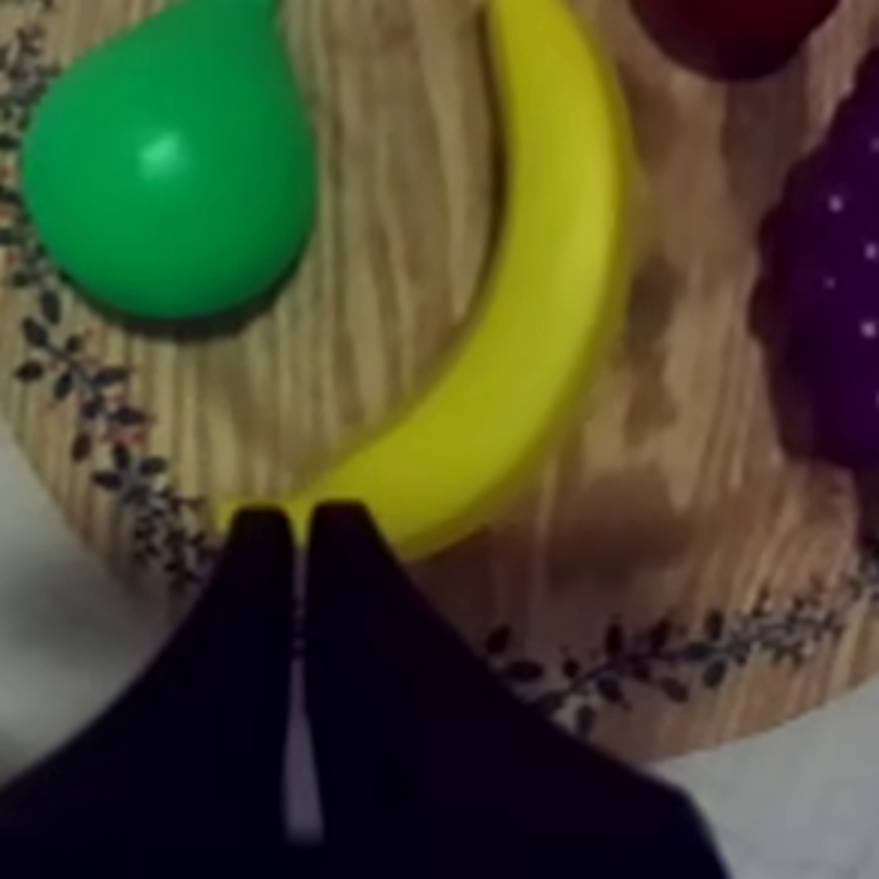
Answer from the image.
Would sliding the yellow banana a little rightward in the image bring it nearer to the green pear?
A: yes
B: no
B
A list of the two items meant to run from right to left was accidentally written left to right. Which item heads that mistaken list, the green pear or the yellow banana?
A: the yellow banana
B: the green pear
B
